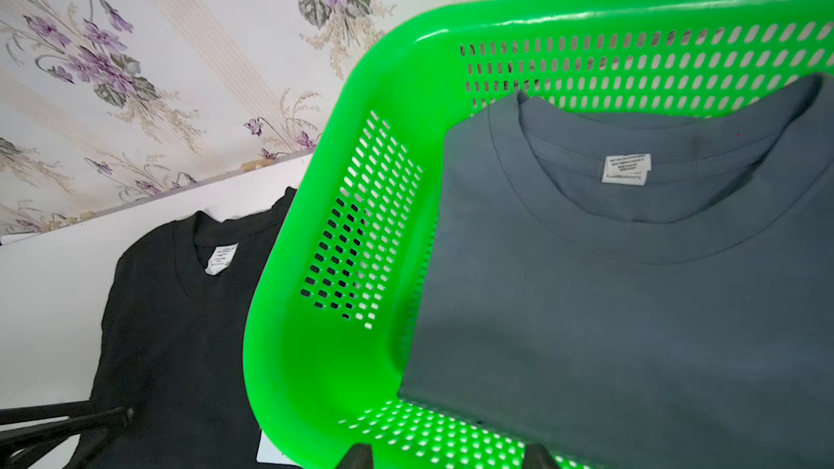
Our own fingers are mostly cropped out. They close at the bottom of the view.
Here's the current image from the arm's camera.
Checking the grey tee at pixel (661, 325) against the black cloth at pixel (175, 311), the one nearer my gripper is the grey tee.
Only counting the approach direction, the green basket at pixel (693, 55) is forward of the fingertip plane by 15.9 cm.
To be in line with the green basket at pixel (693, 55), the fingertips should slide 14.5 cm right.
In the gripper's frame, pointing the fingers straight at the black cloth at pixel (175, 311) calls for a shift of 25.6 cm left and 7.5 cm down.
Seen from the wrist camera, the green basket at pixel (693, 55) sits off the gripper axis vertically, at 11.3 cm up.
